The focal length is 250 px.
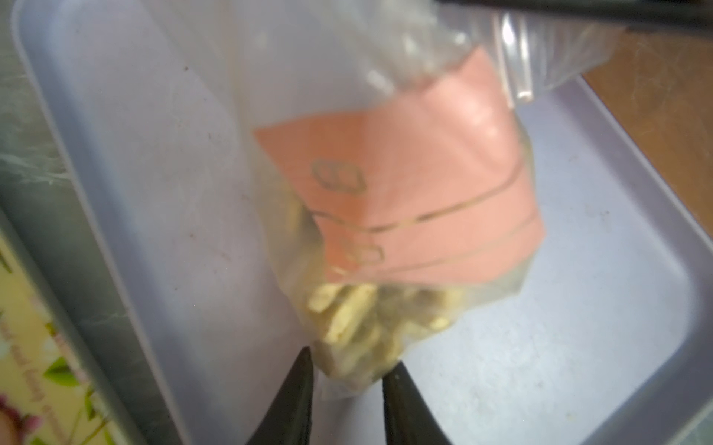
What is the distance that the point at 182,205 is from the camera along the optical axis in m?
0.112

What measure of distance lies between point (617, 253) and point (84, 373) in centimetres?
22.6

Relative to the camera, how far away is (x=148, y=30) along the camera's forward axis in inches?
5.01

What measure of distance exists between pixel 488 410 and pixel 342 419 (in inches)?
2.42

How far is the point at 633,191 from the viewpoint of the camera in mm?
122

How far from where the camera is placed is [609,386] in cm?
10.9

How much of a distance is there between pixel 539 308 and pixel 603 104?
0.355 ft

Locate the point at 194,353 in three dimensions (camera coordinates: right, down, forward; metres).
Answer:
(-0.063, 0.052, 0.102)

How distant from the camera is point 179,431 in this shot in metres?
0.099

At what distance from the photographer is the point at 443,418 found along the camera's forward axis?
4.06 inches

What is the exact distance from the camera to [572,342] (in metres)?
0.111

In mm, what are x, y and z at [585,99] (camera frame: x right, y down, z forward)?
(118, -56, 124)

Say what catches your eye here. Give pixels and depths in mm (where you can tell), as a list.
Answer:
- lavender tray [154, 154]: 116 mm
- pink card [405, 165]
- ziploc bag [386, 96]

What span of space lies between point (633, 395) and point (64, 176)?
0.889 ft

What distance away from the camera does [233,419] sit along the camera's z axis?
98 millimetres

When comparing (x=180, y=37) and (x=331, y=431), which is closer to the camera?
(x=331, y=431)
